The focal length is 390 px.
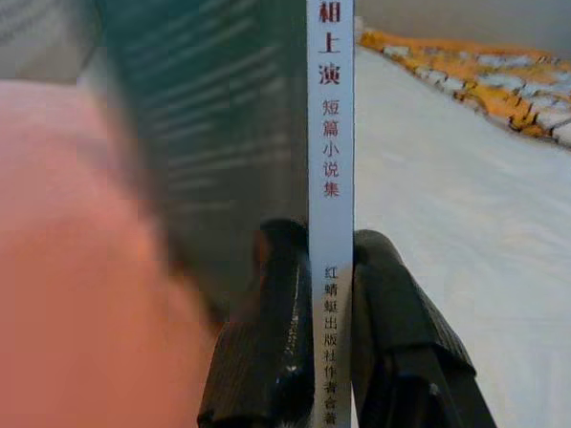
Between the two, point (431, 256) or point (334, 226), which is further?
point (431, 256)

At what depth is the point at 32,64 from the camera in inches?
19.85

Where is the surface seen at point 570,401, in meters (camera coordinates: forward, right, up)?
(0.290, 0.218, -0.144)

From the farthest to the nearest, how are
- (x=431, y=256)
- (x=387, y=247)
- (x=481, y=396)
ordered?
1. (x=431, y=256)
2. (x=387, y=247)
3. (x=481, y=396)

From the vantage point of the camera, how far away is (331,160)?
0.245 ft

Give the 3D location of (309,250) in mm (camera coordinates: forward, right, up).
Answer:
(81, 5, -8)

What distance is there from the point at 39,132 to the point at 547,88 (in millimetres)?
1147

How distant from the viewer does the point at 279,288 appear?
71mm

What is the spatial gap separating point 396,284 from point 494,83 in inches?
42.37

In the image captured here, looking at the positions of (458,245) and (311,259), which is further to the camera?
(458,245)

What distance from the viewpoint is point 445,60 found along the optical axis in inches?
43.30

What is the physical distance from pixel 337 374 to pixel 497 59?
139.4 centimetres

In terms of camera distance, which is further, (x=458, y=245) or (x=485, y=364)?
(x=458, y=245)

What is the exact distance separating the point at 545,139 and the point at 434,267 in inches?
19.71

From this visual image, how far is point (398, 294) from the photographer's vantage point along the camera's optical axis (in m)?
0.070

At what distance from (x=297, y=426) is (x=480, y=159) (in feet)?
2.158

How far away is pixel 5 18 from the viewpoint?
464 millimetres

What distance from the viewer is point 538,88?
971 mm

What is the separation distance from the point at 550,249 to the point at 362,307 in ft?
1.556

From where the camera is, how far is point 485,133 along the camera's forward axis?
2.356 ft

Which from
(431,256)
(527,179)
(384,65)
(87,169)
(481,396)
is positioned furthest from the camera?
(384,65)

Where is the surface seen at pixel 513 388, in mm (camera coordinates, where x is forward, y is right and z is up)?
(294, 176, -135)

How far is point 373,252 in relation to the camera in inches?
3.26
